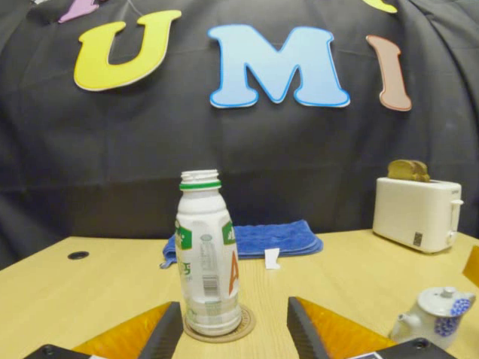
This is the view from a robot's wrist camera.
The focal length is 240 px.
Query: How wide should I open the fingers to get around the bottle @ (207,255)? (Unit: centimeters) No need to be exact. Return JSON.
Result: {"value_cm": 6}
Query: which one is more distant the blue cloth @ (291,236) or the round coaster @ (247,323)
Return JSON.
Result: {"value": "blue cloth"}
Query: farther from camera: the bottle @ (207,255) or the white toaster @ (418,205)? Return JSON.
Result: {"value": "white toaster"}
